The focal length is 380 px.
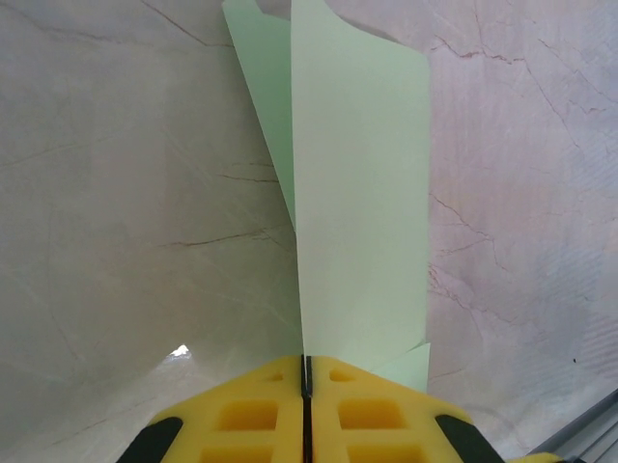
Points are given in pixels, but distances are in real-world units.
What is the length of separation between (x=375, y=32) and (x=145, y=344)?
0.378ft

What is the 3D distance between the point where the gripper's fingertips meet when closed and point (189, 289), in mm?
38

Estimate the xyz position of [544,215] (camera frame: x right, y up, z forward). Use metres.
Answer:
(0.142, 0.010, 0.222)

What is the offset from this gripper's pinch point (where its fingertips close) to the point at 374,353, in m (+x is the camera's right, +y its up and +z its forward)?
(0.027, -0.012, 0.056)

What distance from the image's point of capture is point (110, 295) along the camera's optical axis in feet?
0.29

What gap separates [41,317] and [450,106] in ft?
0.50

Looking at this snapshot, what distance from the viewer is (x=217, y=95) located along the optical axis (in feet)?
0.31

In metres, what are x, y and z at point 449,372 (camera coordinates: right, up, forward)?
(0.074, -0.071, 0.190)

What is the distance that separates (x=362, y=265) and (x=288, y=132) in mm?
55

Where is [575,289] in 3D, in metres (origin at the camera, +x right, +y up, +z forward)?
(0.199, -0.042, 0.276)

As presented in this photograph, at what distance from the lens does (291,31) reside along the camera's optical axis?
103 mm

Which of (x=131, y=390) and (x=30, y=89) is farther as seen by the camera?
(x=131, y=390)

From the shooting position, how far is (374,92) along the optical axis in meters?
0.12

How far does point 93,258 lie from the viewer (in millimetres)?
85

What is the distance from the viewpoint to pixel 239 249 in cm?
10.7

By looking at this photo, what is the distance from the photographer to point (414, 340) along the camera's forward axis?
0.542ft

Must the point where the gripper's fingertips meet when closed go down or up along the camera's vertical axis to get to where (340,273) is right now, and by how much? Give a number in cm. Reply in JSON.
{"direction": "up", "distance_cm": 2.1}

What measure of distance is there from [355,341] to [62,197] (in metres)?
0.10

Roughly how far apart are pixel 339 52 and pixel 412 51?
1.39 inches

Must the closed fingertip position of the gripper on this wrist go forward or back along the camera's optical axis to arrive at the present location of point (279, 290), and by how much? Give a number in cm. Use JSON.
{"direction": "forward", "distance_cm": 2.5}

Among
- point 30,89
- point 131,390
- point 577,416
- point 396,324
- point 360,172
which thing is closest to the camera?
point 30,89

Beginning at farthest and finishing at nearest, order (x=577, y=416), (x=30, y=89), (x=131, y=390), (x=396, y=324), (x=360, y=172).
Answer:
1. (x=577, y=416)
2. (x=396, y=324)
3. (x=360, y=172)
4. (x=131, y=390)
5. (x=30, y=89)

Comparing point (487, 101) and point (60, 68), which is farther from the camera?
point (487, 101)

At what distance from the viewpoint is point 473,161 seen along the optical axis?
0.549ft

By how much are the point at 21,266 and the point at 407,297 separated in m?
0.13

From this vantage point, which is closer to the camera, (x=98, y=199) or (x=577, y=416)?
(x=98, y=199)

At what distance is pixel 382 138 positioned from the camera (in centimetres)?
13.0
